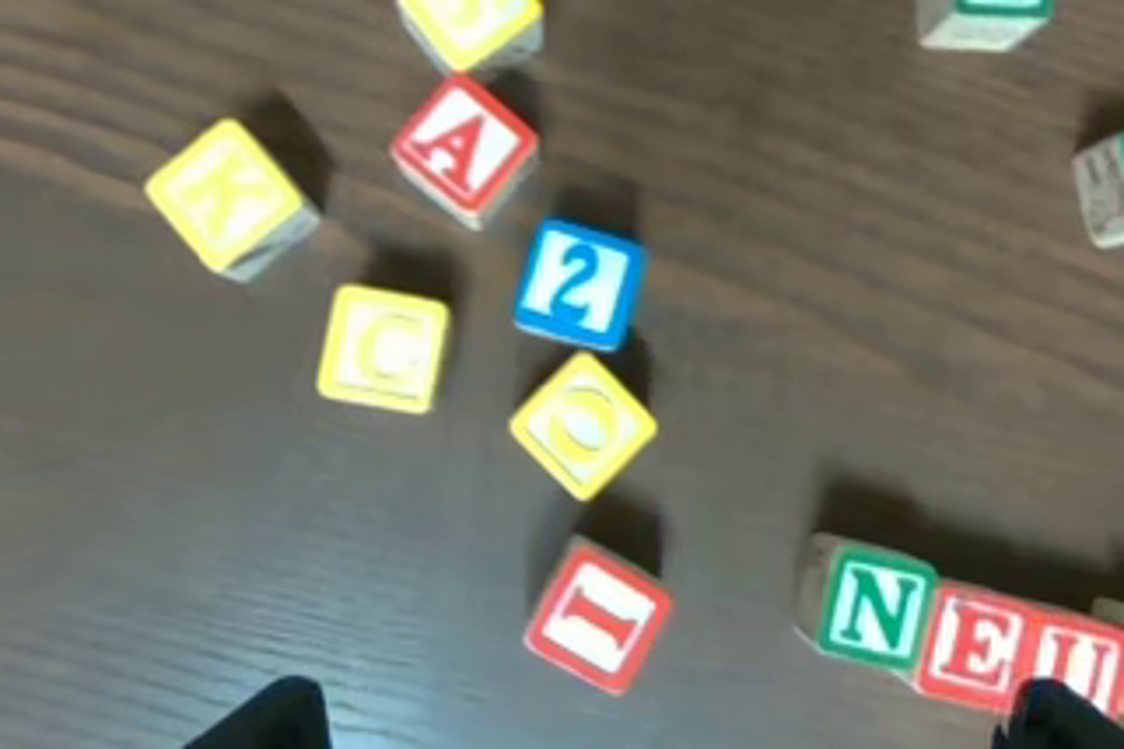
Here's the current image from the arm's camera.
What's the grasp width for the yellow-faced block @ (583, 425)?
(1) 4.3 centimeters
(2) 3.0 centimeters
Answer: (2) 3.0 centimeters
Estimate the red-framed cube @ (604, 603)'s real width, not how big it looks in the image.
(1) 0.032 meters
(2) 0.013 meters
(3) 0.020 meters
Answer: (1) 0.032 meters
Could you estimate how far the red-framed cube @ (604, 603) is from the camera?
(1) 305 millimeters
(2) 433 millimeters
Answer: (1) 305 millimeters
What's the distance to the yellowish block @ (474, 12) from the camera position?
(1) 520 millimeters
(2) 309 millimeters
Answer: (2) 309 millimeters
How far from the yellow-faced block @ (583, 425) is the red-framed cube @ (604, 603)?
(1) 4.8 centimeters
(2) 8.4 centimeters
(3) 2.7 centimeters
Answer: (1) 4.8 centimeters
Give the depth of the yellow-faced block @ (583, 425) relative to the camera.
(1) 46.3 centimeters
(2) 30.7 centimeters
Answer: (2) 30.7 centimeters
